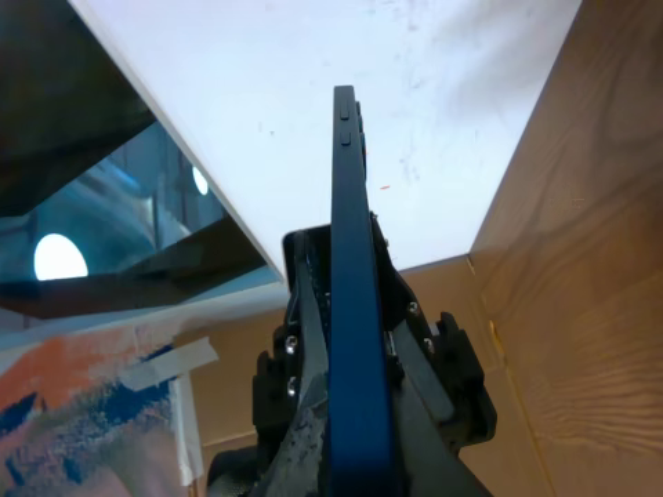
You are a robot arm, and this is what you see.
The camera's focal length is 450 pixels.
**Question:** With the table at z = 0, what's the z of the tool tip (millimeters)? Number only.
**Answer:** 240

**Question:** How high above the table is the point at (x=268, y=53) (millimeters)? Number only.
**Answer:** 249

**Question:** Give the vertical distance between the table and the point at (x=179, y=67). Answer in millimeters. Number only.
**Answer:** 315

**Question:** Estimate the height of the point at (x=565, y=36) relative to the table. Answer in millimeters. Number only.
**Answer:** 0

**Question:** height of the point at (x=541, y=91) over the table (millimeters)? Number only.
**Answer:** 0

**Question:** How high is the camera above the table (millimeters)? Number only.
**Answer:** 232

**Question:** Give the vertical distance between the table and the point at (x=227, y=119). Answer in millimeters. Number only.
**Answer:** 301

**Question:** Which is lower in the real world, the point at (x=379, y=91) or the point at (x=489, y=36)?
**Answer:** point at (x=489, y=36)

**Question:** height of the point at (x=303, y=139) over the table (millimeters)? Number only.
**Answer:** 242

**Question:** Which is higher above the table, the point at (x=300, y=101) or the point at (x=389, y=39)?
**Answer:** point at (x=300, y=101)

